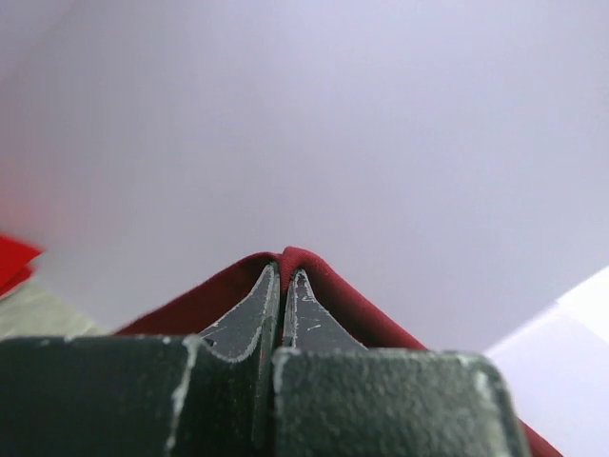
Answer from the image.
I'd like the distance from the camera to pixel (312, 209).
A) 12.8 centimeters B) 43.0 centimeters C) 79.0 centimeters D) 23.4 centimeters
C) 79.0 centimeters
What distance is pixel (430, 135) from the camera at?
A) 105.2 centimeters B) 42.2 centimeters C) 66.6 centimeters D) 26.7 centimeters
C) 66.6 centimeters
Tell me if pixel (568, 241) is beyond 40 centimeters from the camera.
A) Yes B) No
A) Yes
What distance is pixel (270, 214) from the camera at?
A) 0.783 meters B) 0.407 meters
A) 0.783 meters
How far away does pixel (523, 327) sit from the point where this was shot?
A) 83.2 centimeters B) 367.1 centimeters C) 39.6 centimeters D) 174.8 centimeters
A) 83.2 centimeters
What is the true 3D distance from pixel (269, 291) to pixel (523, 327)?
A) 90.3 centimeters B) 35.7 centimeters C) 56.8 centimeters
A) 90.3 centimeters
